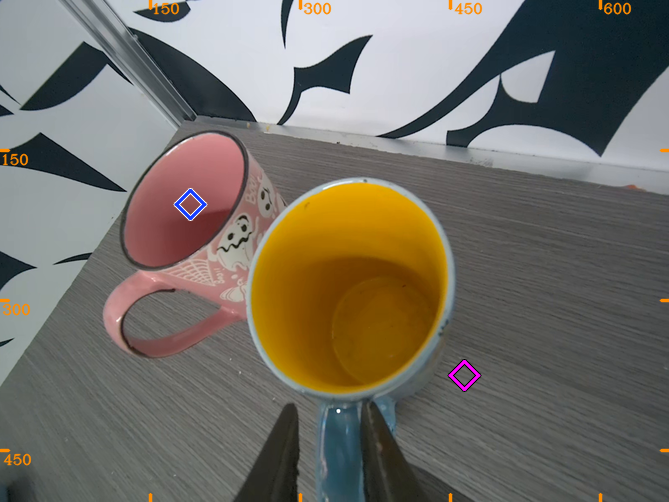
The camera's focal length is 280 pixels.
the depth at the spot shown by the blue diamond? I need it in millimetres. 199 mm
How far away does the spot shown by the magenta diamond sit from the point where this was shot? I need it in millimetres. 183 mm
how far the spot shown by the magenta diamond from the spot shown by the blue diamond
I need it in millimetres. 216 mm
